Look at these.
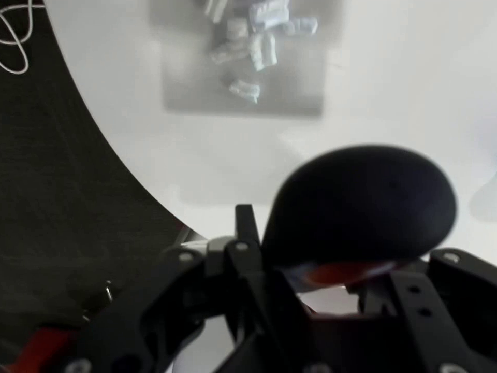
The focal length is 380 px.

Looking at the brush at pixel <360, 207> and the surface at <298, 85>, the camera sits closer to the brush at pixel <360, 207>.
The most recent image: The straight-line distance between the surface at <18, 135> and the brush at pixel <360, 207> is one thousand five hundred fifty-eight millimetres.
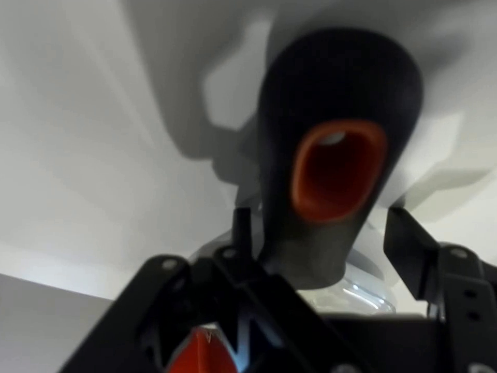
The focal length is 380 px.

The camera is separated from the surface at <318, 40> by eighty-four millimetres.
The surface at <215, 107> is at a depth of one hundred twelve millimetres.
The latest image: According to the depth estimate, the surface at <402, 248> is one hundred forty-seven millimetres from the camera.
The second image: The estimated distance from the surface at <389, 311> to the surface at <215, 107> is one hundred forty-four millimetres.
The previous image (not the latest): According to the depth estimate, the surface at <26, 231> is one thousand seven hundred eighty-eight millimetres from the camera.
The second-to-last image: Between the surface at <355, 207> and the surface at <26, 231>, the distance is two thousand forty-one millimetres.
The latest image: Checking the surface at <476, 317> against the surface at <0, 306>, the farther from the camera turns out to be the surface at <0, 306>.
